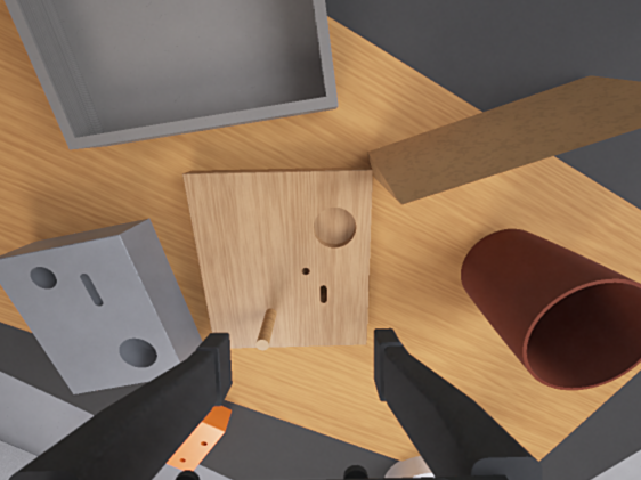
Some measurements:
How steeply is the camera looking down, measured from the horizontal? 69 deg.
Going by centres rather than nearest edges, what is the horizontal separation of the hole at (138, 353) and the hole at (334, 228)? 17 cm.
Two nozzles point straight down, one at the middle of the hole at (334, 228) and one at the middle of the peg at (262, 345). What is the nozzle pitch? 9 cm.
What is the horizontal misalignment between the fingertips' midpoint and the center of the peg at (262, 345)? 5 cm.
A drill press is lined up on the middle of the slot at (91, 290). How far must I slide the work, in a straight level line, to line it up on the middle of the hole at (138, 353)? 6 cm.
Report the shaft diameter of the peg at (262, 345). 1 cm.
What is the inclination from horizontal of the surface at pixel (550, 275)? 89 deg.
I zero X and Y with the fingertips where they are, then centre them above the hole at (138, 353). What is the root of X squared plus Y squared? 14 cm.
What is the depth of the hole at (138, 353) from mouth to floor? 2 cm.
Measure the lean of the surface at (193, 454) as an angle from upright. 90 deg.
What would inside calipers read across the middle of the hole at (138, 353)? 3 cm.
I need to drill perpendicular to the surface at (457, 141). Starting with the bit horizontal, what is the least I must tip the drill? 14 deg.
